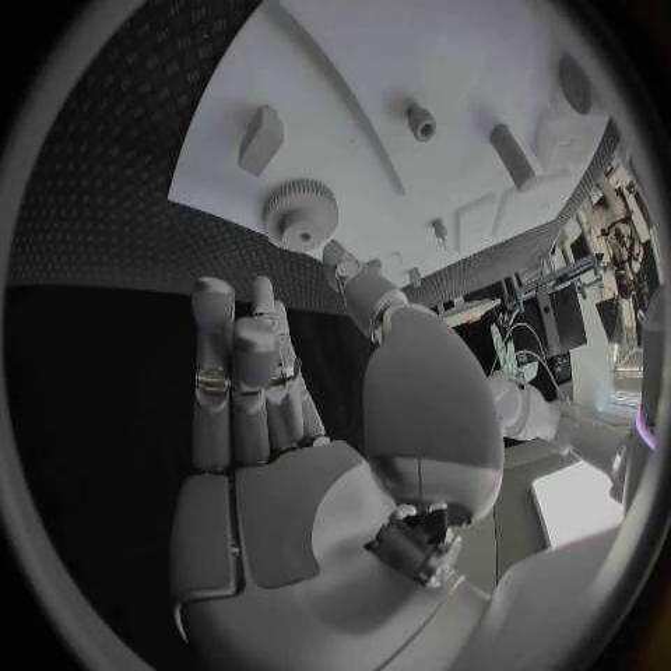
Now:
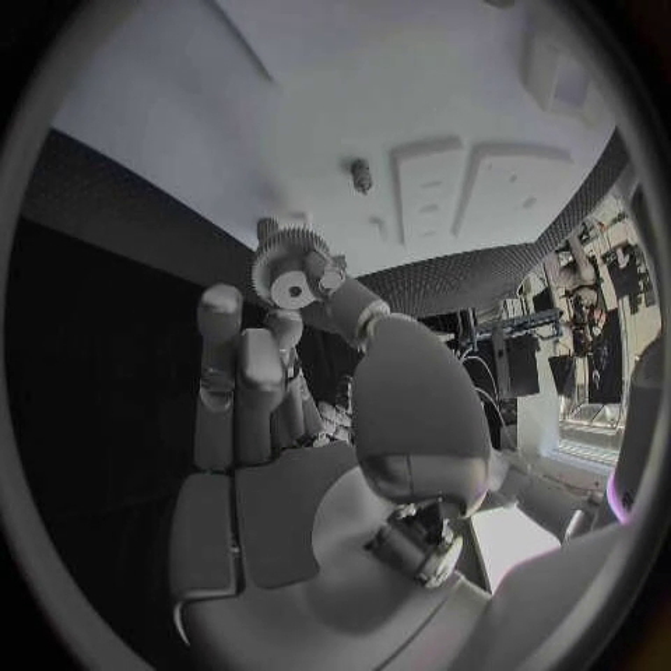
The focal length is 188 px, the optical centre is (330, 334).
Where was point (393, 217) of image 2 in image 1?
[452, 239]
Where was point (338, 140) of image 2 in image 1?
[427, 212]
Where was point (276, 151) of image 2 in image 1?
[391, 224]
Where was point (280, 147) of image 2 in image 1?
[394, 221]
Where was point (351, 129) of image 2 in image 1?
[435, 206]
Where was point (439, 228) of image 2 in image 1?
[482, 236]
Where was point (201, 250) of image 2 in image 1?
[314, 286]
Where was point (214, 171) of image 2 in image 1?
[348, 239]
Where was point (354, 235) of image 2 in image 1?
[426, 255]
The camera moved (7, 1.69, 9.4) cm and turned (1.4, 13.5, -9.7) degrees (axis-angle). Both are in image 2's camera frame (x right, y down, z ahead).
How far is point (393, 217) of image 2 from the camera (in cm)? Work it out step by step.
Match in image 1: (452, 239)
Lens distortion: too large to triangulate
Depth by eye ~ 16.8 cm
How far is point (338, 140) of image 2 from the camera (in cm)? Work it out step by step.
Match in image 1: (427, 212)
Lens distortion: too large to triangulate
Depth by eye ~ 9.6 cm
